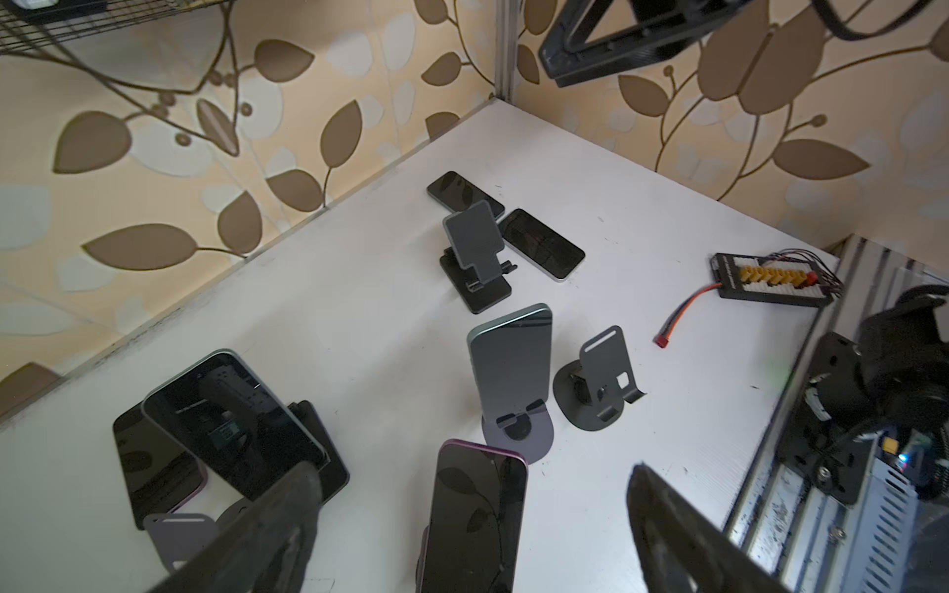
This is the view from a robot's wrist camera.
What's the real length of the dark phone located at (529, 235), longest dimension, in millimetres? 142 millimetres
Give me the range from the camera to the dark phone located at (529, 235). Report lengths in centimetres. 55 centimetres
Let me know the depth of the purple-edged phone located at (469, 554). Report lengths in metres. 0.25 metres
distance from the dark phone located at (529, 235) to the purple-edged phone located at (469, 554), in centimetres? 41 centimetres
